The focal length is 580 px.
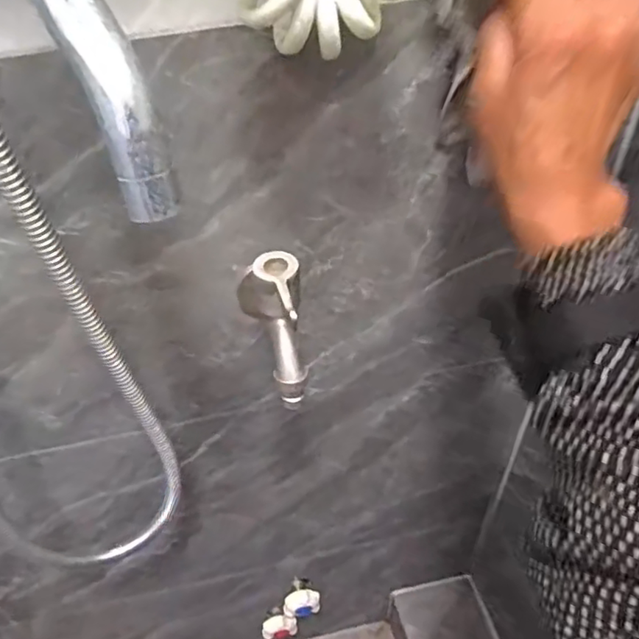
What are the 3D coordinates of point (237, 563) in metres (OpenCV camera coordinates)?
(-0.098, 0.292, 0.667)

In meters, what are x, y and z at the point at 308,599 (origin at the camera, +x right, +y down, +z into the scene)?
(-0.015, 0.361, 0.722)

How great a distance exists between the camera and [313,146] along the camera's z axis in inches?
14.21

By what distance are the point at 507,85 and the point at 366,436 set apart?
1.184 ft

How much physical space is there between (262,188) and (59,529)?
1.325 ft

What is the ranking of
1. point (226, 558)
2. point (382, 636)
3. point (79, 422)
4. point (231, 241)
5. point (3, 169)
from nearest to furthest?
point (3, 169) → point (231, 241) → point (79, 422) → point (226, 558) → point (382, 636)

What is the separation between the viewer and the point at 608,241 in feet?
0.950

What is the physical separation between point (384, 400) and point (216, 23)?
0.349 m

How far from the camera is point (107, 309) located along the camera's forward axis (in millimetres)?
390

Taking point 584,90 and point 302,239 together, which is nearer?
point 584,90

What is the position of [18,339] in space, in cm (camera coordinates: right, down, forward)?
(-21.3, 1.4, 39.5)

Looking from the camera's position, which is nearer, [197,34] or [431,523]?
[197,34]

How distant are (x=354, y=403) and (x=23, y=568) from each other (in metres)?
0.389

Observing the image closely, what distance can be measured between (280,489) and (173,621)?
32.0 centimetres

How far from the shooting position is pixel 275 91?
332 mm

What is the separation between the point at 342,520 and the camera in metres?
0.661

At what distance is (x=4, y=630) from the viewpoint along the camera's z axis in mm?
646

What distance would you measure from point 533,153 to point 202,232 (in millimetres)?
202

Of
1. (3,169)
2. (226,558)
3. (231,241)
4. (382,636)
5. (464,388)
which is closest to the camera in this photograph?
(3,169)

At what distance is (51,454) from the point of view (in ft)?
1.564

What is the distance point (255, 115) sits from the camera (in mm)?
338

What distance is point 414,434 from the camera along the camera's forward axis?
1.926 feet

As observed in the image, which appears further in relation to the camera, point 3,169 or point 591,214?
point 591,214
